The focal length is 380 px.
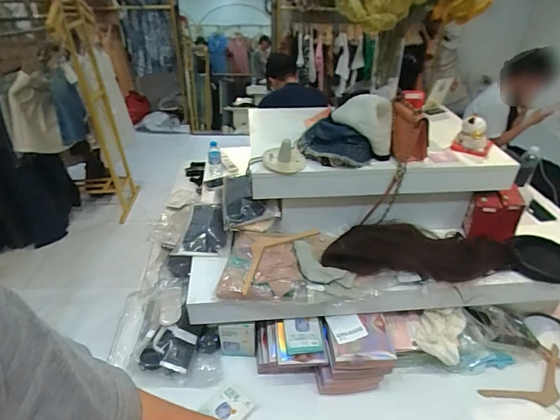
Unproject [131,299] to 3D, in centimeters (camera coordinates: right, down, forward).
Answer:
(-58.2, 35.3, 148.9)

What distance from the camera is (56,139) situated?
175.3 centimetres

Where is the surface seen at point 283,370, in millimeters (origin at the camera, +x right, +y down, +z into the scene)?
(11, 535, 1264)

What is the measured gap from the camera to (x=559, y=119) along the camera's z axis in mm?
1926

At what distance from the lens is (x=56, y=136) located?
68.69 inches

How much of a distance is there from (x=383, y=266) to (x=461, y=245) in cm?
27.7

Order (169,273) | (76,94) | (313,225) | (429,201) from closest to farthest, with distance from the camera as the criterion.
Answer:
(429,201) < (313,225) < (169,273) < (76,94)

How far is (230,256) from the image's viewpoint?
1.256 m

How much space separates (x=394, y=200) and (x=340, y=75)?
4.295 ft

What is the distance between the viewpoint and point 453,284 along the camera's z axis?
3.759 feet

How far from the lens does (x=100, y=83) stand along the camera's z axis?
2085mm

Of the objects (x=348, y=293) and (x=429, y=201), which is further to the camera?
(x=429, y=201)

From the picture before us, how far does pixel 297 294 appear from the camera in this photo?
1.103 metres

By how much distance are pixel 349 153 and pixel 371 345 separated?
22.98 inches

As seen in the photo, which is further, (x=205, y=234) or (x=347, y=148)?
(x=205, y=234)

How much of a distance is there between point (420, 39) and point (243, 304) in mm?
1539

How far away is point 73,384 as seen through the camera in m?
0.253

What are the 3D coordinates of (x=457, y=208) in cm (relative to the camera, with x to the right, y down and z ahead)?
(58.2, -0.5, 124.8)

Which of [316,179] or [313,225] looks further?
[313,225]

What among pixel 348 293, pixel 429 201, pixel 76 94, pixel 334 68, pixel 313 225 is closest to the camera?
pixel 348 293

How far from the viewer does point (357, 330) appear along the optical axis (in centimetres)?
117.2

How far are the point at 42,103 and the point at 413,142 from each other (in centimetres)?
159.8

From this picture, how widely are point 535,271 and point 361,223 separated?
1.746 ft
